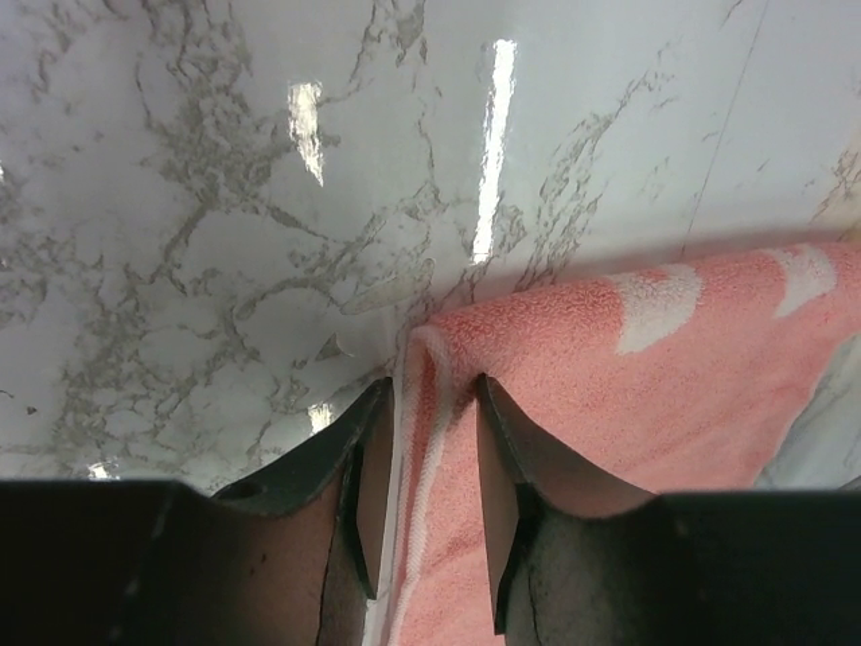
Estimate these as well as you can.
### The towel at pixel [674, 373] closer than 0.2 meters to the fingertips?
yes

